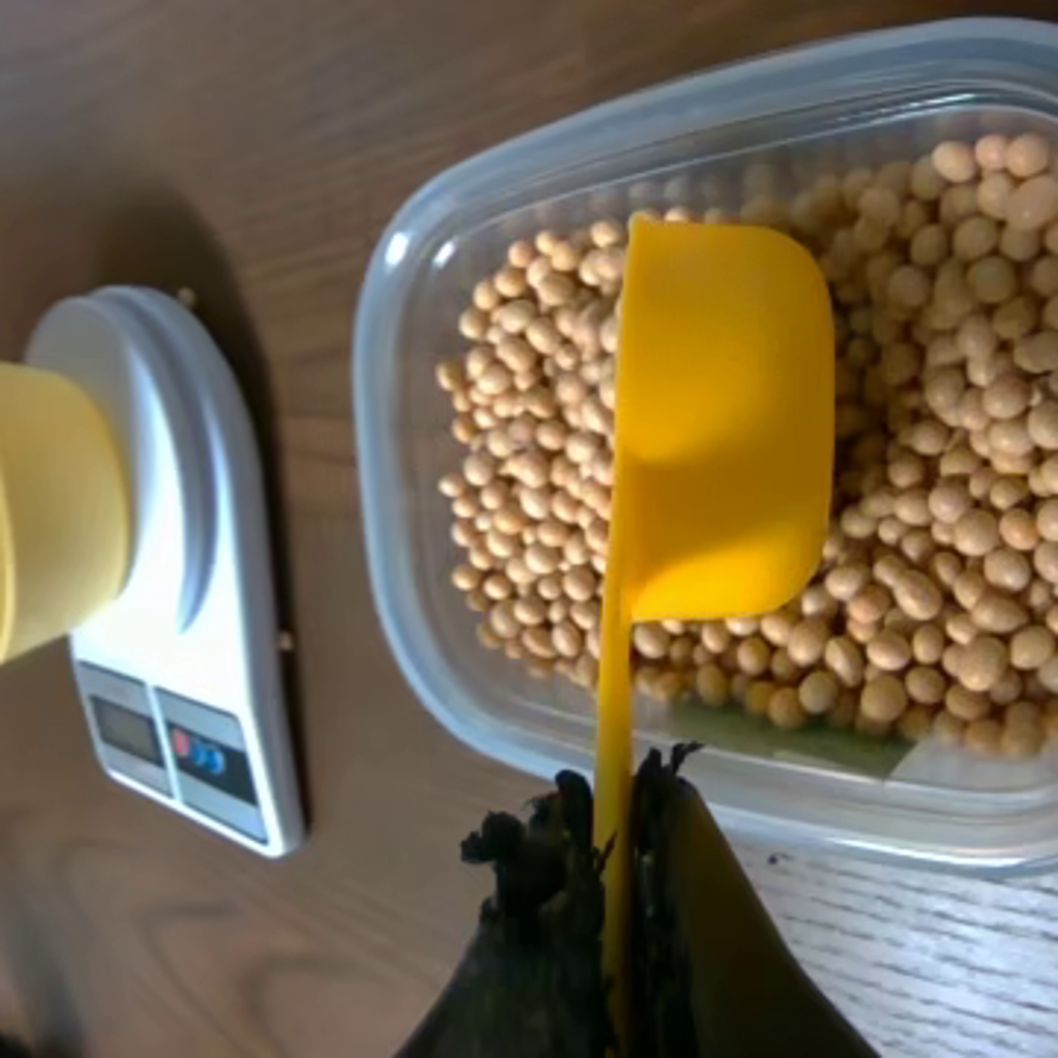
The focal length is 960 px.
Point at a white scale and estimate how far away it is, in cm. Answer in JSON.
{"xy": [177, 648], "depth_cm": 37.6}
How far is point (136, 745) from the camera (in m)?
0.424
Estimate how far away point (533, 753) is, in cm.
18.5
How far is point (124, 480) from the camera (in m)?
0.349
